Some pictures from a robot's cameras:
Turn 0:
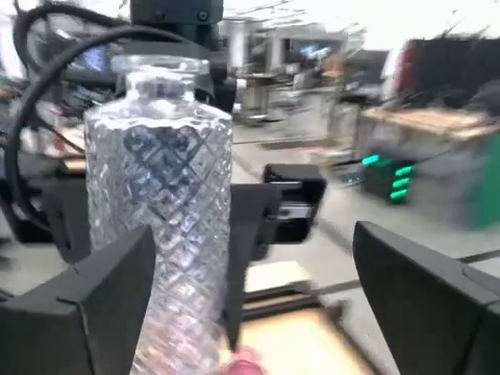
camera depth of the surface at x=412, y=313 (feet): 0.3
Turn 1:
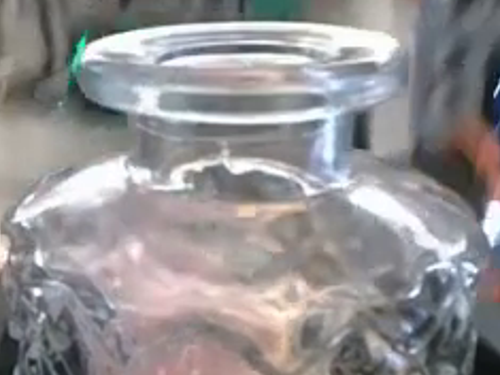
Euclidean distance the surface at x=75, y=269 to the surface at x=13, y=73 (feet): 14.3
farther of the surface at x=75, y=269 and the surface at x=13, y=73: surface at x=13, y=73
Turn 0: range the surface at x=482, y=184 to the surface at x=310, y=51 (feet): 8.7
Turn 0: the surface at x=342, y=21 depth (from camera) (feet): 14.2
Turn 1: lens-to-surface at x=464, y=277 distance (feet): 0.3
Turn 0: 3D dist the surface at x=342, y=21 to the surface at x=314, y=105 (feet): 3.6
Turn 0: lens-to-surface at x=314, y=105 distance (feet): 15.7
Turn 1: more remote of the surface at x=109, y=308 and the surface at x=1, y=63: surface at x=1, y=63
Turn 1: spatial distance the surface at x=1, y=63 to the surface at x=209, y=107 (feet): 15.0
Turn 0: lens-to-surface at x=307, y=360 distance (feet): 2.2
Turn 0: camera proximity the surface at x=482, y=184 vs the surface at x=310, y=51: surface at x=482, y=184
